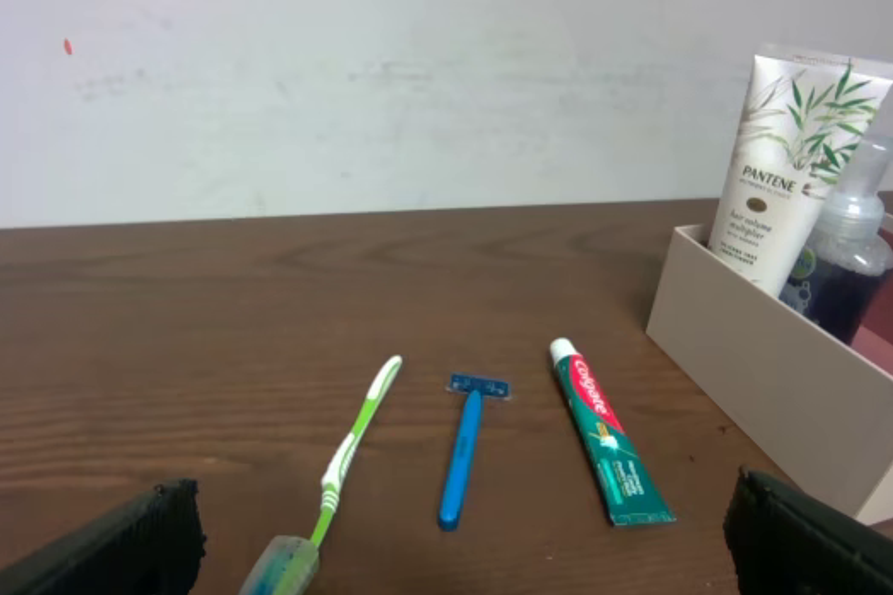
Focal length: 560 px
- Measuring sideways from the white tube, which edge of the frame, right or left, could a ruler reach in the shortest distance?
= right
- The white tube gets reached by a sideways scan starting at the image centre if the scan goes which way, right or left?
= right
